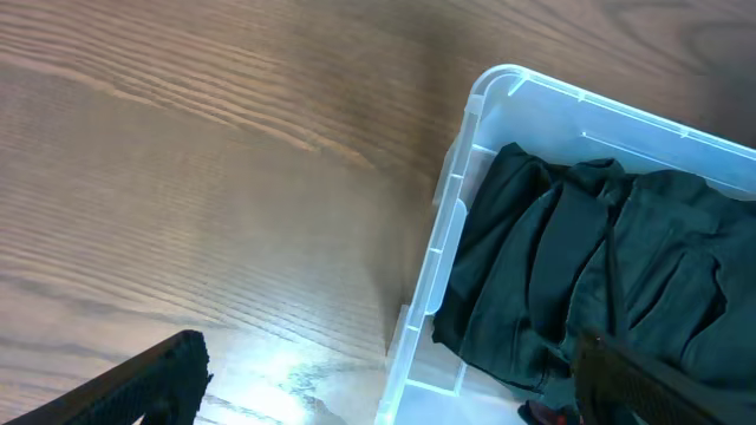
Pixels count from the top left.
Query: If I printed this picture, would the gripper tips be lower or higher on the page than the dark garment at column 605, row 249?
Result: lower
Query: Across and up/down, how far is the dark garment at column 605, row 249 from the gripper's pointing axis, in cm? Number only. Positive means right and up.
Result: 17.5, -8.3
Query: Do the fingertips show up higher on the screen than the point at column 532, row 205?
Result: no
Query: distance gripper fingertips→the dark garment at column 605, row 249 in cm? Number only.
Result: 26.6
